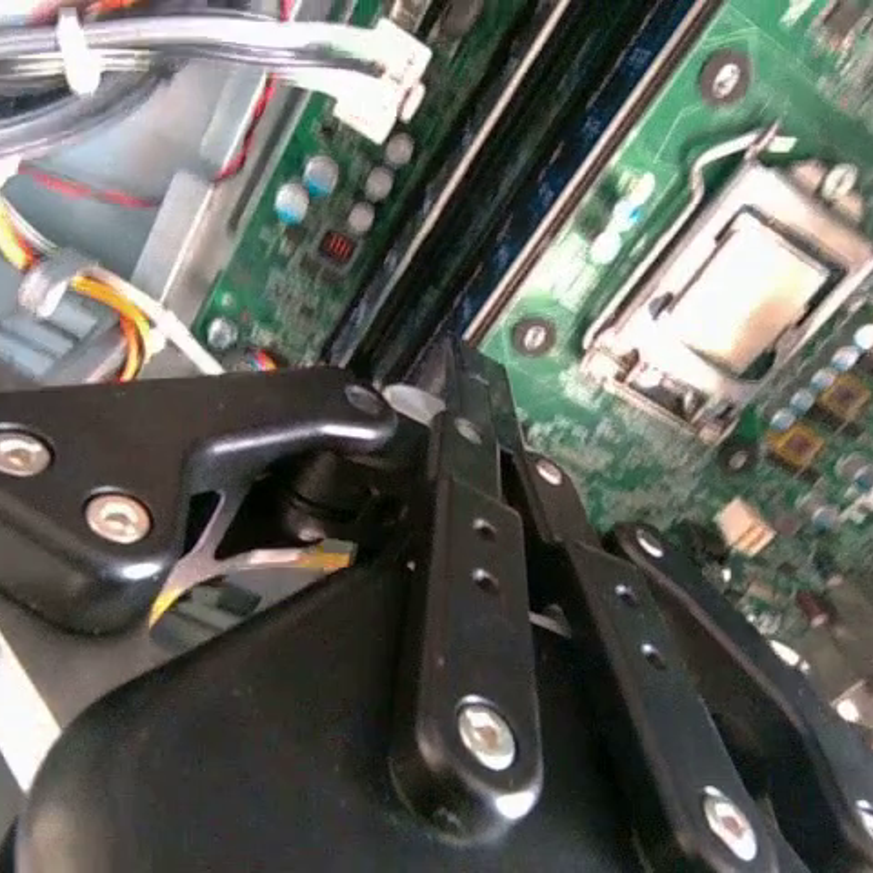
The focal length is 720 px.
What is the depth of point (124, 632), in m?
0.075
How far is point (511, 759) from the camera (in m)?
0.065
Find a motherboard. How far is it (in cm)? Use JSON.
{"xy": [741, 326], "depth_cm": 18.8}
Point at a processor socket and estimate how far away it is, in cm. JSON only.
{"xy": [764, 262], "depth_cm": 18.0}
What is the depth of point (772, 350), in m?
0.192
